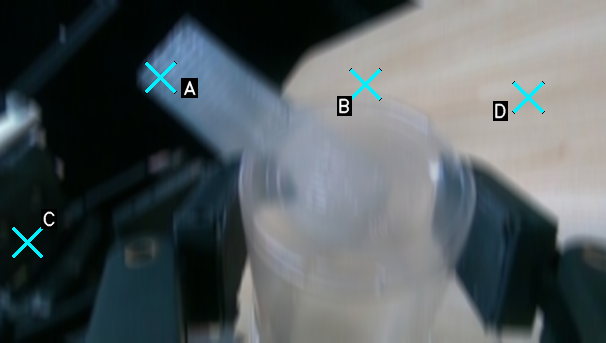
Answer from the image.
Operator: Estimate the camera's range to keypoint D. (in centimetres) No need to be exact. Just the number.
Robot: 25
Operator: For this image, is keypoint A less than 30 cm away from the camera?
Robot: yes
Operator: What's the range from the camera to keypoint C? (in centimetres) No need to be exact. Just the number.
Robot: 15
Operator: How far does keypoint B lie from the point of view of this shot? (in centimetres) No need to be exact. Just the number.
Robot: 44
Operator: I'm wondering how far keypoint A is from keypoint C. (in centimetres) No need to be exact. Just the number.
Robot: 11
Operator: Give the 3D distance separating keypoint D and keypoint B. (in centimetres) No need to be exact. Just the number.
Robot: 21
